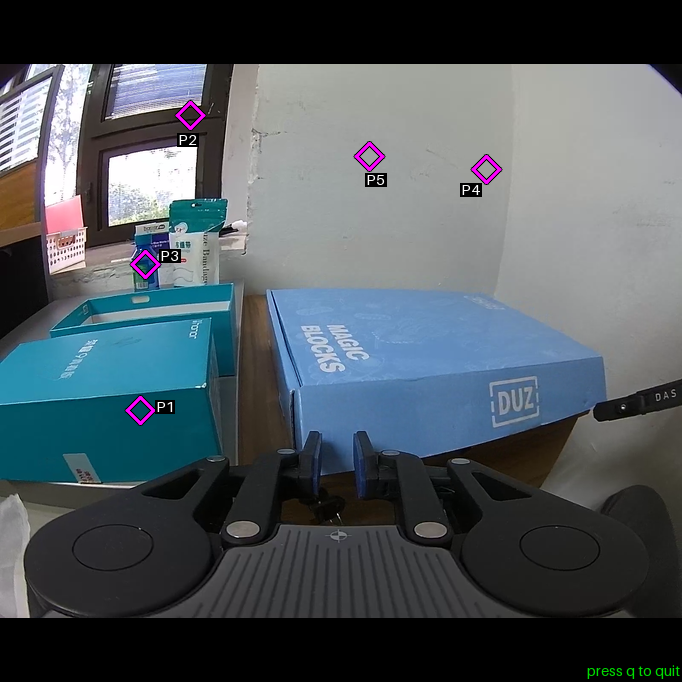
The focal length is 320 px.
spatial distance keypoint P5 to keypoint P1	23.0 inches.
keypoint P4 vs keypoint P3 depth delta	6.2 inches.
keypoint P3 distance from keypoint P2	45.7 inches.
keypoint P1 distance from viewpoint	4.7 inches.
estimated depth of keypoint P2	38.8 inches.
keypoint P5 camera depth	20.2 inches.
